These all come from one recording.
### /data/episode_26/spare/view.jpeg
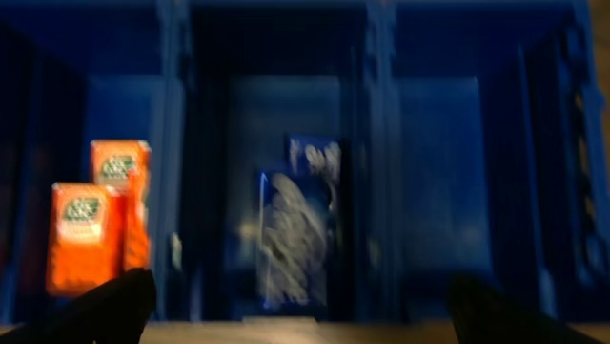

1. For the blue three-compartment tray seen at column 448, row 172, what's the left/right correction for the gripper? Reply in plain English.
9.9cm to the right to line up with the blue three-compartment tray seen at column 448, row 172.
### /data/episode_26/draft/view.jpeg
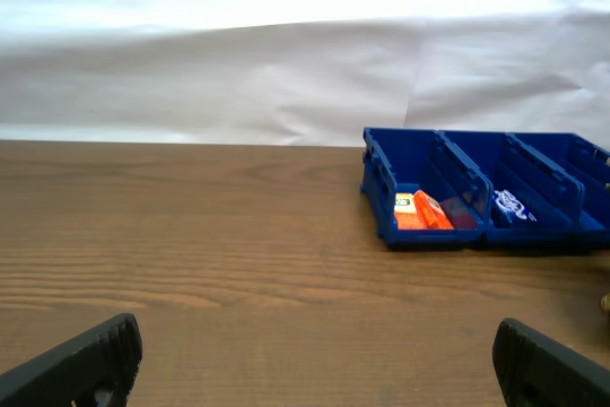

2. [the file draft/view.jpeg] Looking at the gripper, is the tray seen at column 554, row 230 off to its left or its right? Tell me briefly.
Hmm, right.
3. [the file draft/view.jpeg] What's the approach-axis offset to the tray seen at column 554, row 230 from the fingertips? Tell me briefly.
28.0cm more.
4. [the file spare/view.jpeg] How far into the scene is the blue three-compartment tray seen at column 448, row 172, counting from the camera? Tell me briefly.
Roughly 21.8cm.
